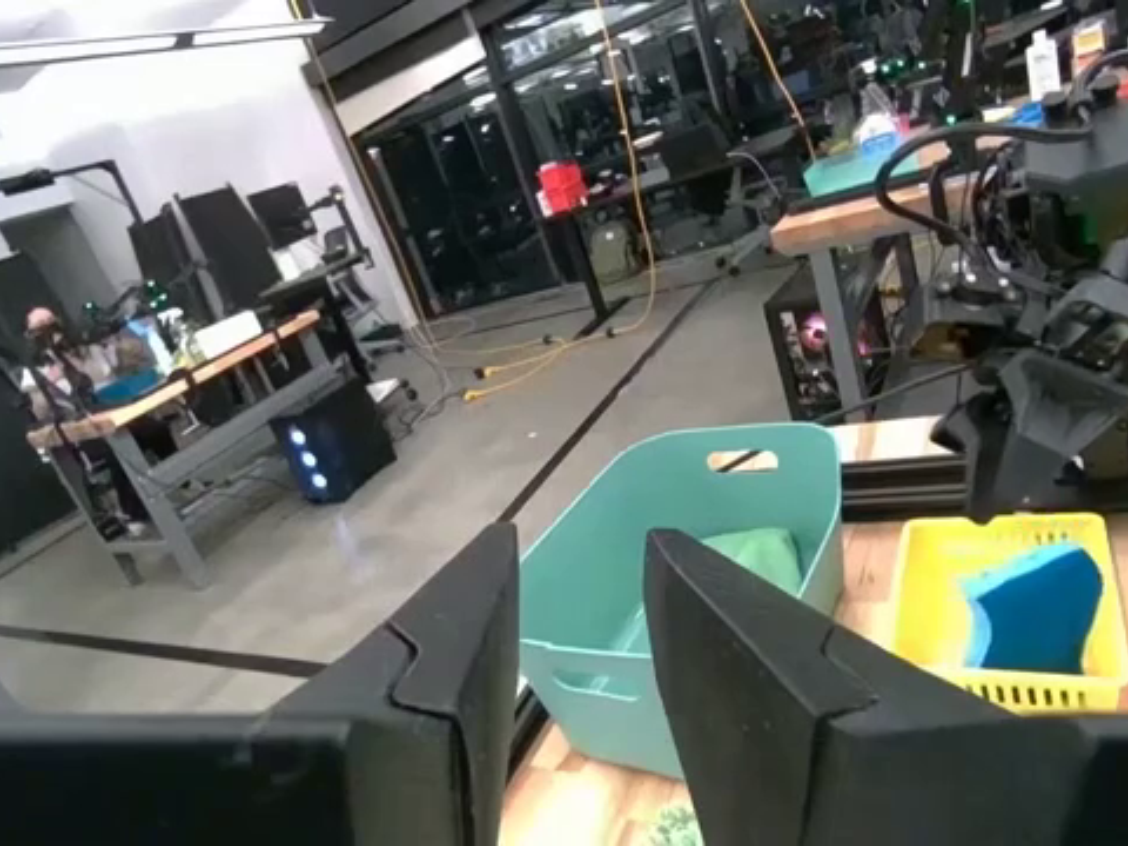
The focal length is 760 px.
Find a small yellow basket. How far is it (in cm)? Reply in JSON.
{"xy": [950, 548], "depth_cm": 53.7}
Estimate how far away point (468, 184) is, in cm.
539.2
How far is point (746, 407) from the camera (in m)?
2.97
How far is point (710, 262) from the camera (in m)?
4.89
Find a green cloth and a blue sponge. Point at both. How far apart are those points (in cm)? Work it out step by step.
Green cloth: at (762, 551), depth ~ 61.8 cm
Blue sponge: at (1035, 600), depth ~ 43.0 cm
Offset in the image plane ~ 9.7 cm
Depth offset = 61.8 - 43.0 = 18.8 cm
Distance = sqrt(offset in the image plane**2 + depth offset**2) = sqrt(9.7**2 + 18.8**2) = 21.2 cm
